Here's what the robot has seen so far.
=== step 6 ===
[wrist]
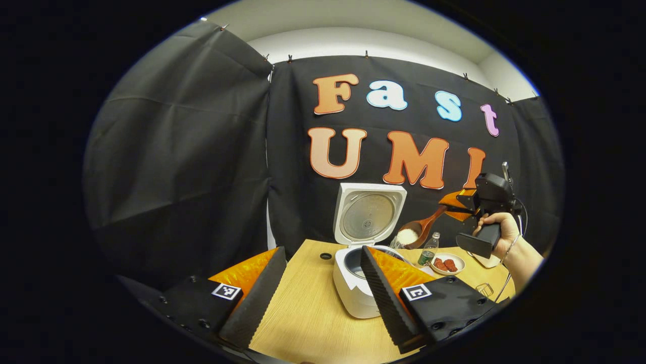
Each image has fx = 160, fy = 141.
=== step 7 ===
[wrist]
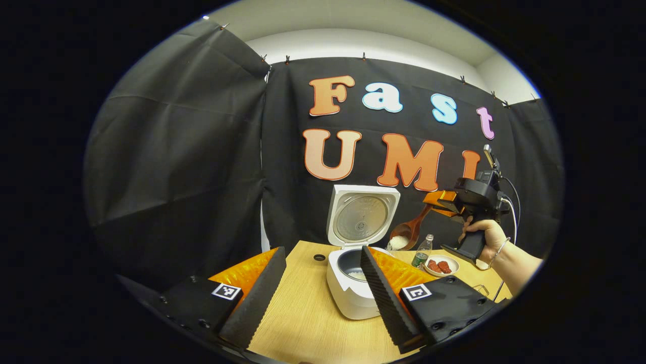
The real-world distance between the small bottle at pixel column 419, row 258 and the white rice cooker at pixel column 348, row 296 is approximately 390 mm.
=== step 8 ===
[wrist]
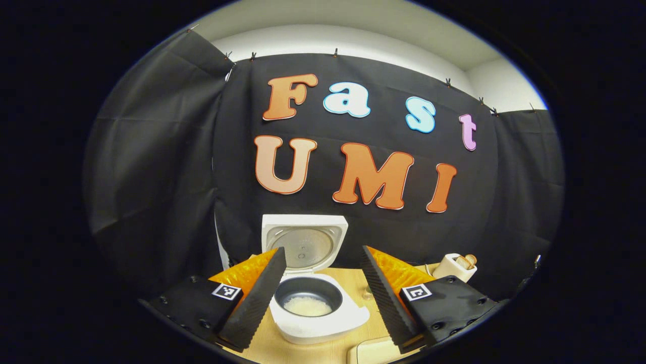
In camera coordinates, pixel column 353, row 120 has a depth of 715 mm.
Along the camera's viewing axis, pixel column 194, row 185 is 642 mm out.
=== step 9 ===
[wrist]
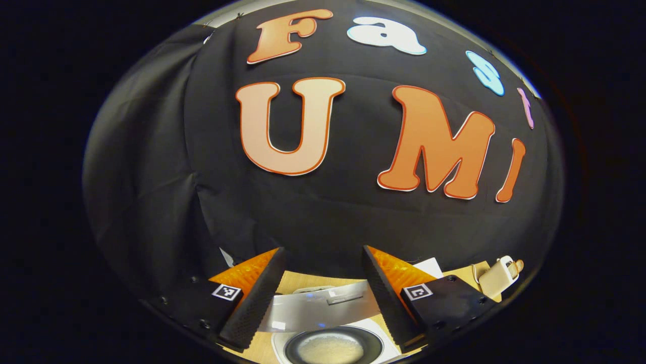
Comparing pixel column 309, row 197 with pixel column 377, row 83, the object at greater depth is pixel column 309, row 197.
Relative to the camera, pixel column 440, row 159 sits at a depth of 347 mm.
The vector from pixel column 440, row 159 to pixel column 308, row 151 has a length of 363 mm.
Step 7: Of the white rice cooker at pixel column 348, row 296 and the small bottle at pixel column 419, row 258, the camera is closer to the white rice cooker.
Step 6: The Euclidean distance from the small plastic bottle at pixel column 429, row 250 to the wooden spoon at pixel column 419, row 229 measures 283 mm.
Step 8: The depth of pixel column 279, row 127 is 744 mm.
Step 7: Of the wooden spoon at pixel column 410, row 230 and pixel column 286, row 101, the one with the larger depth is pixel column 286, row 101.
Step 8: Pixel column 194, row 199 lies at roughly 643 mm from the camera.
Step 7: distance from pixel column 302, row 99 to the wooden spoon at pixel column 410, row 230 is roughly 952 mm
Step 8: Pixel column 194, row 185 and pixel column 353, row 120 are 891 mm apart.
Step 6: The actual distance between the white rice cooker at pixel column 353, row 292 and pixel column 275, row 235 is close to 875 mm.
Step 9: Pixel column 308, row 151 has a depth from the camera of 413 mm.
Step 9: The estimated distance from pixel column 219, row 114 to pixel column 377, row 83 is 506 mm.
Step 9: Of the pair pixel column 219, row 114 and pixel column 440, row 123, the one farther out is pixel column 219, row 114.
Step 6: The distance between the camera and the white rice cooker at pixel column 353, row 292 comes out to 300 mm.
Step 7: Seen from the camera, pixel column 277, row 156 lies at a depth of 956 mm.
